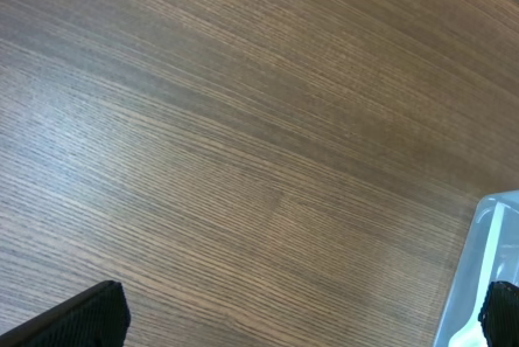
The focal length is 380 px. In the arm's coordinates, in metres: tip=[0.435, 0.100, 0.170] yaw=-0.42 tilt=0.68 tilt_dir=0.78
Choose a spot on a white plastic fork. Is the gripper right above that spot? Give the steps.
White plastic fork: at (467, 345)
Where the gripper would land: (234, 255)
Error right in the picture ≈ 0.193 m
Error up in the picture ≈ -0.075 m
Picture right, in the arm's axes = (cos(yaw), sin(yaw)) = (cos(-0.42), sin(-0.42)) = (0.913, -0.408)
Picture up, in the arm's axes = (-sin(yaw), cos(yaw)) = (0.408, 0.913)
Move = error right * picture right + error up * picture up = 0.193 * (0.913, -0.408) + (-0.075) * (0.408, 0.913) = (0.146, -0.147) m
Goal = tip + move = (0.435, 0.100) + (0.146, -0.147) = (0.581, -0.047) m
Distance to move = sqrt(0.146^2 + (-0.147)^2) = 0.207 m
Lined up (within 0.02 m)? 0.207 >= 0.02, so no
